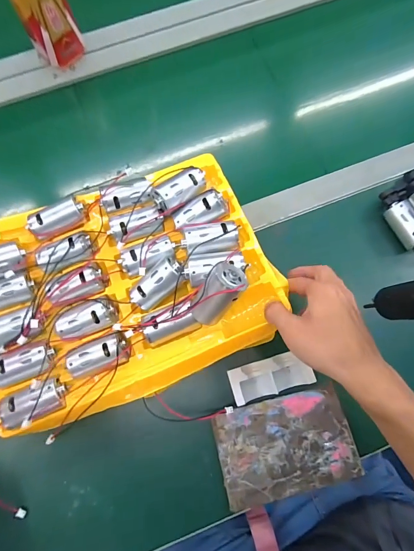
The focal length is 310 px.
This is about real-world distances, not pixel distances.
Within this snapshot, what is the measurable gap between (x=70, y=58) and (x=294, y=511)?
771mm

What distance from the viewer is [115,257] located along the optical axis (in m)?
0.359

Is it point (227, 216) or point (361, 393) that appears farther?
point (227, 216)

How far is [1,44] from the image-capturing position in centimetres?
85.9

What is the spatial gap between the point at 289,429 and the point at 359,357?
0.513 feet

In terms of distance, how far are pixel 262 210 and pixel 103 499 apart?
40.1 centimetres

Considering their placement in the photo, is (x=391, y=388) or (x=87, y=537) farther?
(x=87, y=537)

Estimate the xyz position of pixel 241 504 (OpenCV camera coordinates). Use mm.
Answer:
(37, 245, 335)

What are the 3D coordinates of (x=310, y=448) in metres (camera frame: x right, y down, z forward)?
(0.114, 0.192, 0.349)

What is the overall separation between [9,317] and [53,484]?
195 millimetres

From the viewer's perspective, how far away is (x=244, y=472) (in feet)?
1.127

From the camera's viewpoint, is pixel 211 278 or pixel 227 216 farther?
pixel 227 216

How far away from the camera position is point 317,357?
0.257 metres

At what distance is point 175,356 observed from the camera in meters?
0.335

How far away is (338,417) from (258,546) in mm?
236

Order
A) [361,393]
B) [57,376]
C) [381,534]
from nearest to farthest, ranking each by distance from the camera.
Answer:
[361,393], [57,376], [381,534]

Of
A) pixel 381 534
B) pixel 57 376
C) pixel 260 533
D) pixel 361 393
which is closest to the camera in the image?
pixel 361 393

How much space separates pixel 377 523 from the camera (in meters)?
0.388

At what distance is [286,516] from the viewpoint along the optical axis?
469mm

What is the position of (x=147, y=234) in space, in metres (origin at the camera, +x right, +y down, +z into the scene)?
(-0.069, -0.048, 0.361)

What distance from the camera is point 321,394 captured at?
0.365 m

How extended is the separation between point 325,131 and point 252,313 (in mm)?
1167

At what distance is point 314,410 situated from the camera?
0.361 m
